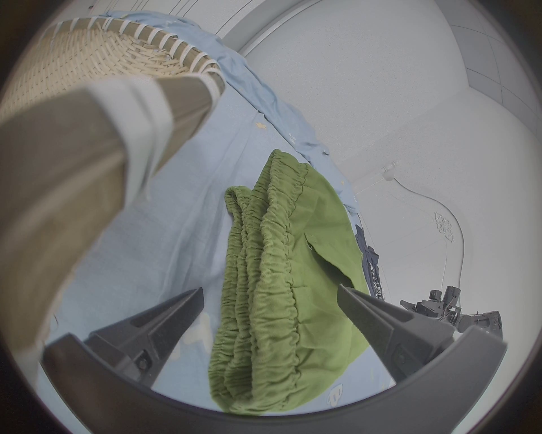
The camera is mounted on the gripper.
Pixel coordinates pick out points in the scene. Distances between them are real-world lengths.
The spot at (197, 177) and the spot at (280, 188) sit about 7.6 cm from each other.
Measured point to point, the spot at (294, 127) and the spot at (223, 178) are 44.4 cm apart.
Of the spot at (247, 95) and the spot at (280, 188), the lower depth value goes to the spot at (280, 188).
Judging by eye, the spot at (223, 178) is 14.4 cm from the camera.
Of the spot at (155, 183) and the spot at (294, 127), the more remote from the camera is the spot at (294, 127).
The spot at (197, 177) appears at a camera distance of 11.9 cm.
Looking through the camera, the spot at (364, 151) is about 143.7 cm away.
